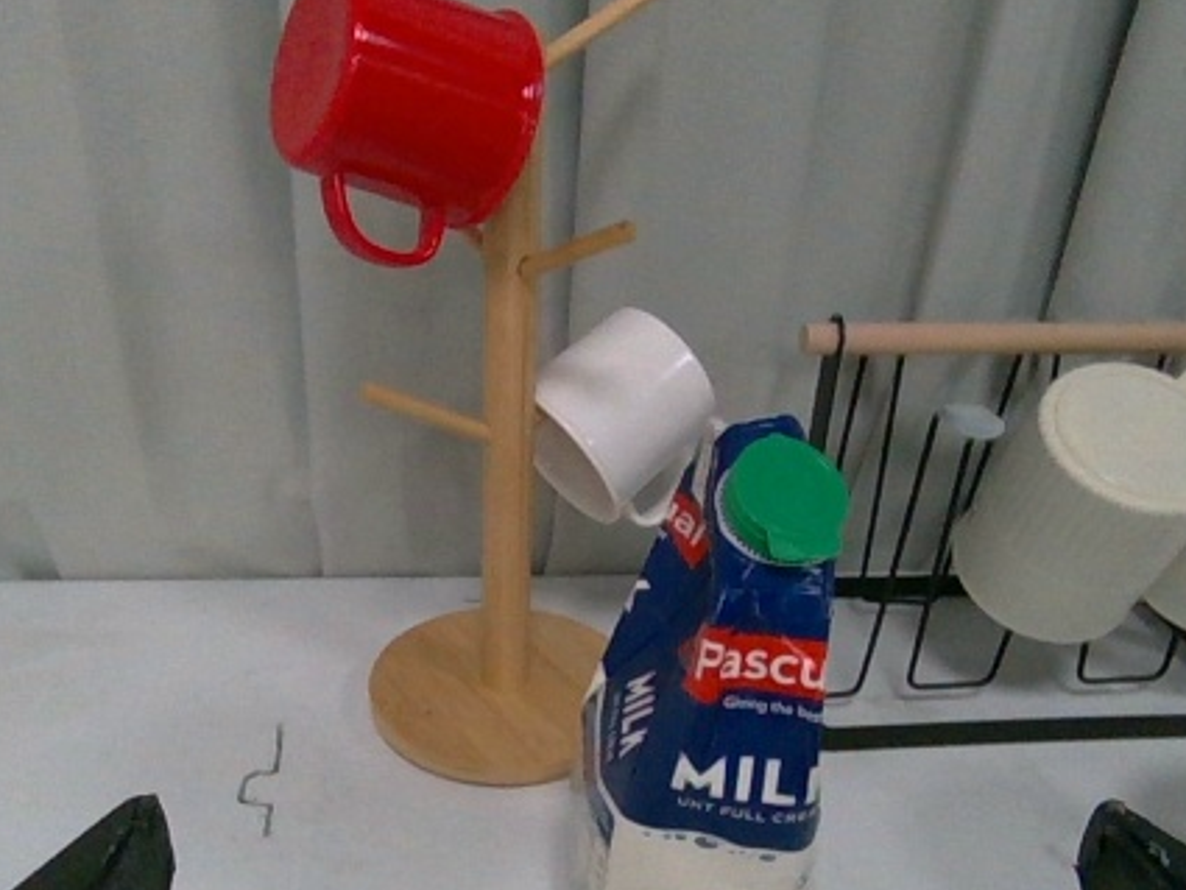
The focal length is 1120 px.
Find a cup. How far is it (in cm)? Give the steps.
Pixel: (406, 85)
Edges: (272, 81), (524, 163)
Size in pixels = √((524 − 272)² + (163 − 81)²) = 265 px
Actual size ≈ 8.8 cm
Distance = focal length × actual size ÷ size in pixels = 1120 × 8.8 ÷ 265 = 37.2 cm
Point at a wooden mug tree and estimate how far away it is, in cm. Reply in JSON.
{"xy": [481, 690], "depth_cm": 52.1}
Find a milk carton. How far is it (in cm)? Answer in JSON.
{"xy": [685, 871], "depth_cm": 31.2}
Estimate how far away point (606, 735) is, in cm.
33.9
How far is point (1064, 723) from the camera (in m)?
0.51
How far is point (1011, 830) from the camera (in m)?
0.47
